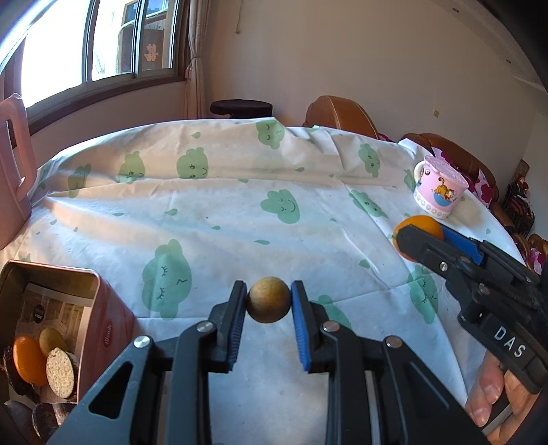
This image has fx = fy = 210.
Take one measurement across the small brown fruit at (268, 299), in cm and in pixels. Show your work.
Actual size ≈ 2.6 cm
Edge pixels: (268, 276), (268, 323)
Size in the image = 323 − 276 = 47 px
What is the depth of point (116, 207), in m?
0.196
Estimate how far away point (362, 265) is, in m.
0.184
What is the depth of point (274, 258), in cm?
17.9
